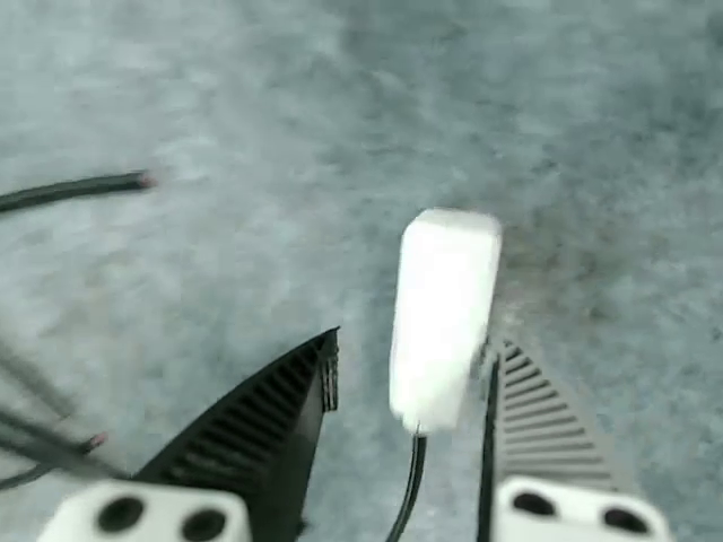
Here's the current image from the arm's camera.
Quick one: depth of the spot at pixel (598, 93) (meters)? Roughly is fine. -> That's 0.12 m.
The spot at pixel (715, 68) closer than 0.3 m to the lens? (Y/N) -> Y
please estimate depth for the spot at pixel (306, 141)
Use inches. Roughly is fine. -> That's 5 in.
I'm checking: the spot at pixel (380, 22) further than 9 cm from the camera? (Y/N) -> Y
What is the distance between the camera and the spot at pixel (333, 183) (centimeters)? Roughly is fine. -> It's about 13 cm away.
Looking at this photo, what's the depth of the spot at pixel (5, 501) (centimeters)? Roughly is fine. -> Maybe 19 cm.
